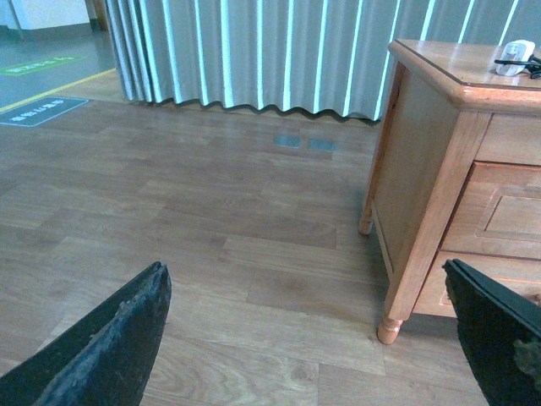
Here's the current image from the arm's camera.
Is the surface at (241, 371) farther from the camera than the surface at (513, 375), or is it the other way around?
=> The surface at (241, 371)
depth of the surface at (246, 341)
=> Approx. 26.8 inches
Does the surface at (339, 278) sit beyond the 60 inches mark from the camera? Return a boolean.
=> False
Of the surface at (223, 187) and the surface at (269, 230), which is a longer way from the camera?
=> The surface at (223, 187)
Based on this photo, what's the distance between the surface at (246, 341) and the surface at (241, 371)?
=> Approx. 2.6 inches
